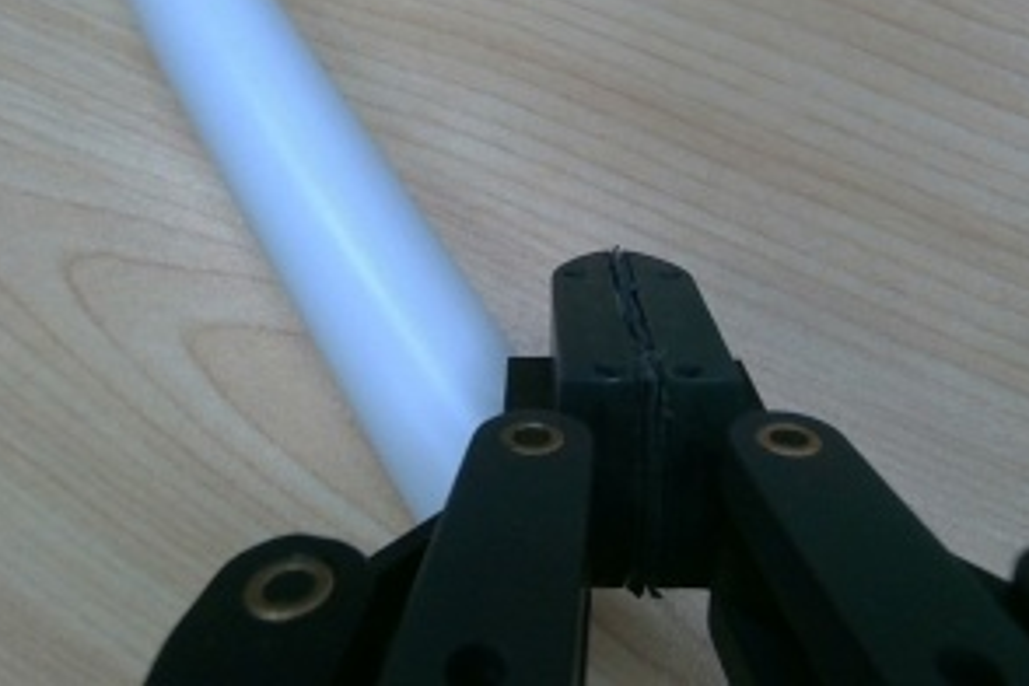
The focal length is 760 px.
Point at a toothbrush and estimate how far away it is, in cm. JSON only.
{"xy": [299, 176], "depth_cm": 12.9}
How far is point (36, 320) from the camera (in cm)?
13.4
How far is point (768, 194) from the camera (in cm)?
14.1
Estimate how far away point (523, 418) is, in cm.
7.5
